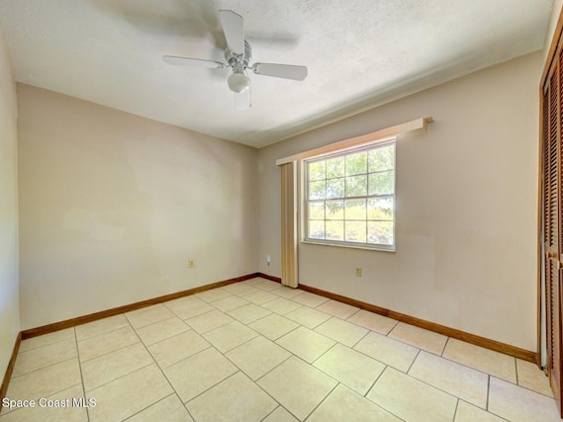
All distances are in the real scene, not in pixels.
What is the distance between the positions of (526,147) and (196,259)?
3.80 metres

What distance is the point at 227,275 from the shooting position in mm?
3815

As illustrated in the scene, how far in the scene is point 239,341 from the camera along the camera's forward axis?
212 cm

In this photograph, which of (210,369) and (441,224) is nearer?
(210,369)

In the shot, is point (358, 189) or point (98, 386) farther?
point (358, 189)

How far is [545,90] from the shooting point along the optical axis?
1.70 m

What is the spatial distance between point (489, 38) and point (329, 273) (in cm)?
271

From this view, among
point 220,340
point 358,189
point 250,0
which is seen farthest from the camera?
point 358,189

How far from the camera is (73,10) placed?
1.39 metres

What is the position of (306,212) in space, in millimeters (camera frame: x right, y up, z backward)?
(378, -36, -3599)

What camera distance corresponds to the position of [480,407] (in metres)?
1.41

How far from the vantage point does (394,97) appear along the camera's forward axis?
250cm

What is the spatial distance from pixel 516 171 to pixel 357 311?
2004mm

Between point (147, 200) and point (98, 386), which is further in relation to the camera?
point (147, 200)

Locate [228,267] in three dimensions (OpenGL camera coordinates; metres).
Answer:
(-0.90, -0.95, -3.83)

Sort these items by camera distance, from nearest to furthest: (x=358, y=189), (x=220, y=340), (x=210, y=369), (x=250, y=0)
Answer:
(x=250, y=0) → (x=210, y=369) → (x=220, y=340) → (x=358, y=189)

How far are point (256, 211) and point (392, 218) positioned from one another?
7.85ft

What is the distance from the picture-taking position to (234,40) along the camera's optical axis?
1434 mm

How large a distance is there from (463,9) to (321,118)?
5.66 ft

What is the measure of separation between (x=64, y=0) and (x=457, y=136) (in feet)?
10.0

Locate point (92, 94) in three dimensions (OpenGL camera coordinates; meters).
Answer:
(-1.98, 1.22, -2.38)

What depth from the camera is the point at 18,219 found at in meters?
2.11

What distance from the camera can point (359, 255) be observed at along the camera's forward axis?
9.36ft
